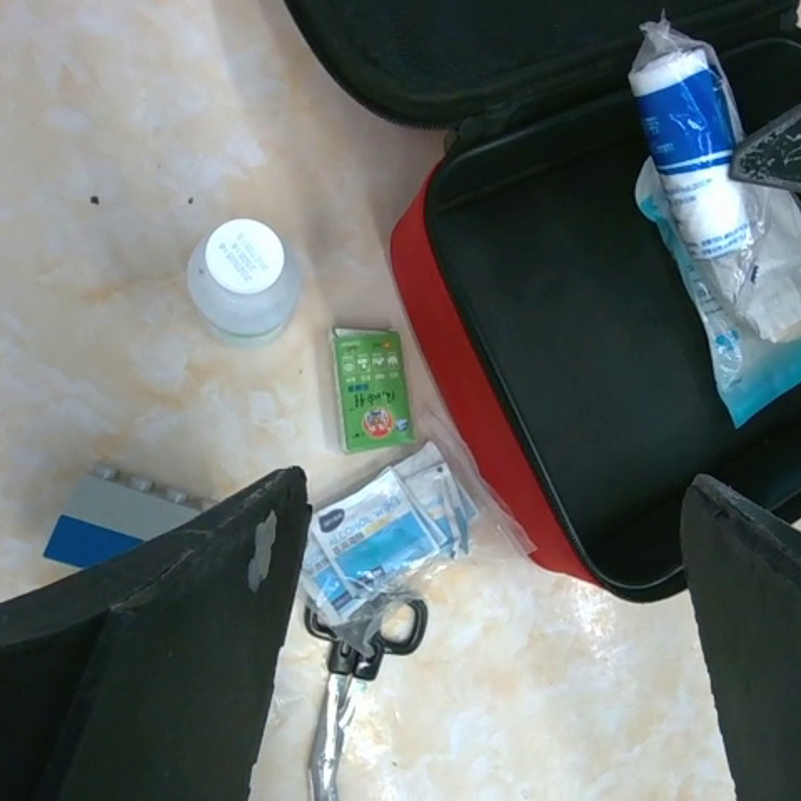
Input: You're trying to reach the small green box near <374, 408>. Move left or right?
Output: It's left for the small green box.
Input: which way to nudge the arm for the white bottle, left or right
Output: My answer: left.
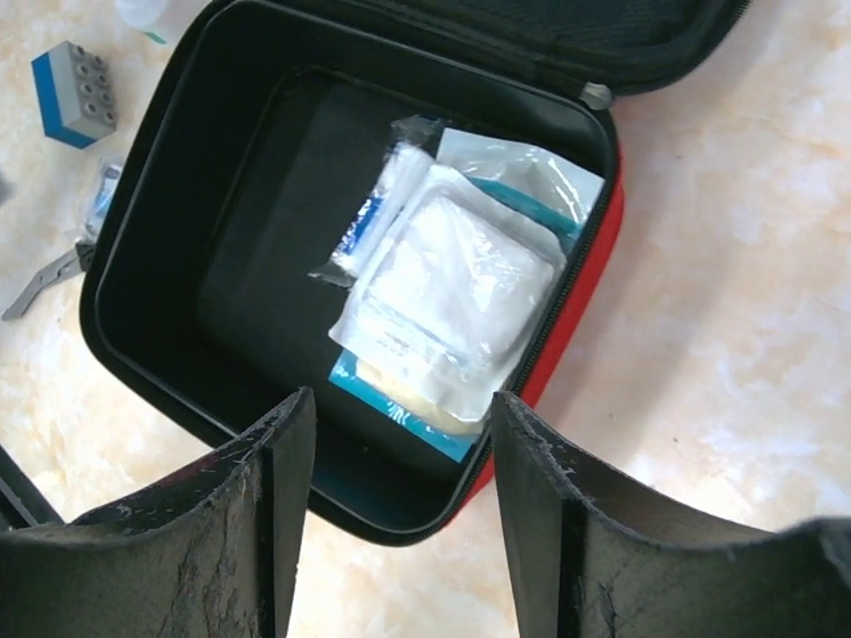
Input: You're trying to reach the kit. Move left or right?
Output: It's left for the kit.
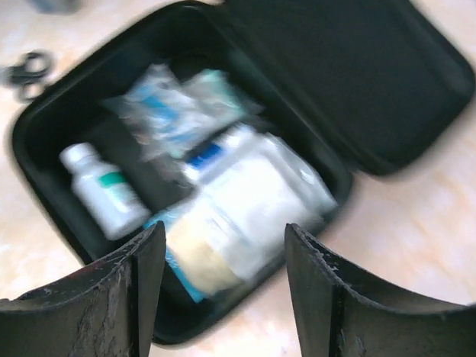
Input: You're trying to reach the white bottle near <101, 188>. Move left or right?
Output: It's left for the white bottle near <101, 188>.
